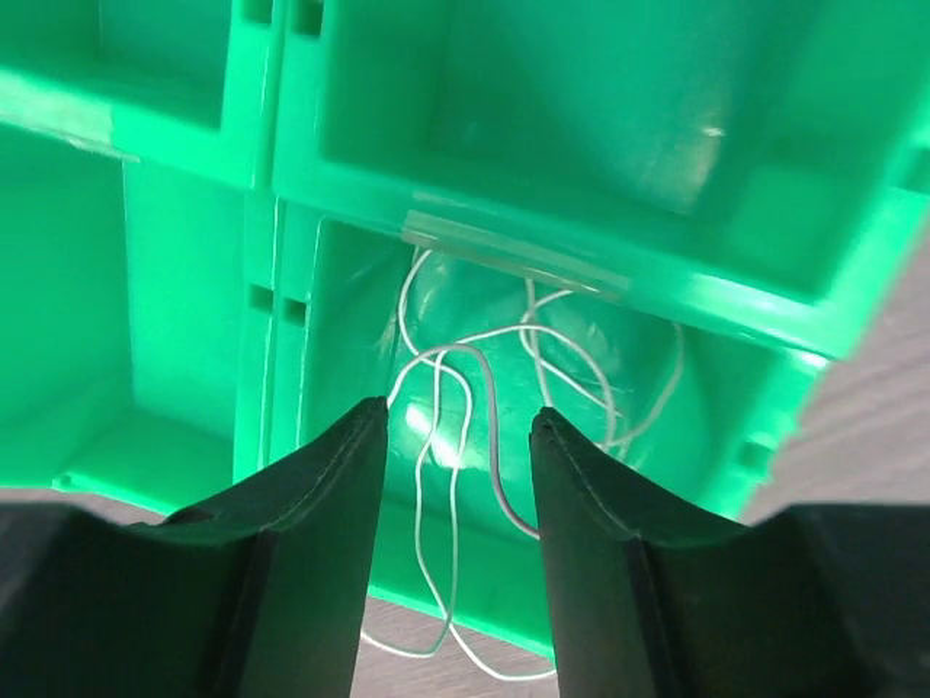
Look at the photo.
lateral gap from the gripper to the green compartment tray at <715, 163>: 7.8cm right.
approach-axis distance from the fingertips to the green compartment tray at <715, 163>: 7.1cm.
